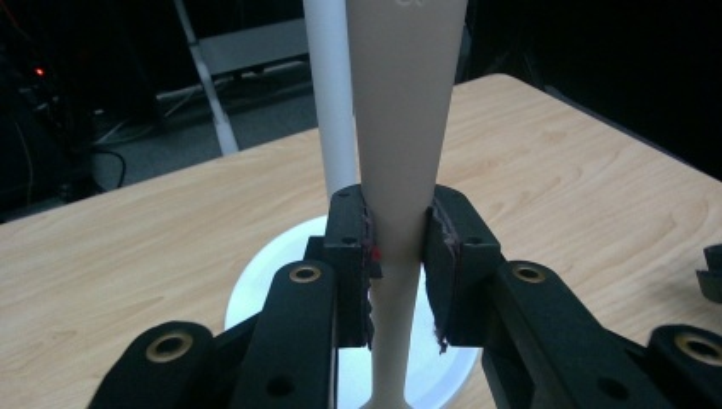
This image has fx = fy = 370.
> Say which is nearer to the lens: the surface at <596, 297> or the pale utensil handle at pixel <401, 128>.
That would be the pale utensil handle at pixel <401, 128>.
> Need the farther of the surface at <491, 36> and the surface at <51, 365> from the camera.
The more distant is the surface at <491, 36>.
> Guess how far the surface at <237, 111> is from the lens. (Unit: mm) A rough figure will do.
1785 mm.
